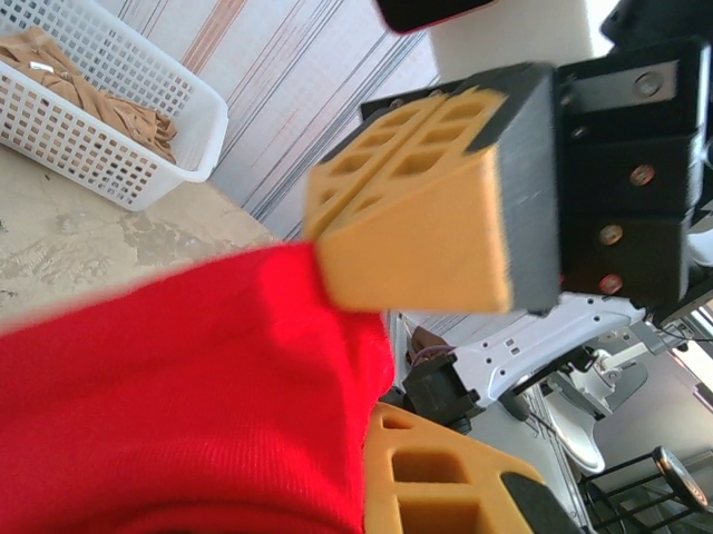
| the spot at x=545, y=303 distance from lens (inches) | 4.1 |
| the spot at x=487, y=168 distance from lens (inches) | 3.1 |
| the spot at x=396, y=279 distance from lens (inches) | 3.3 |
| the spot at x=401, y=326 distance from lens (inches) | 31.6 |
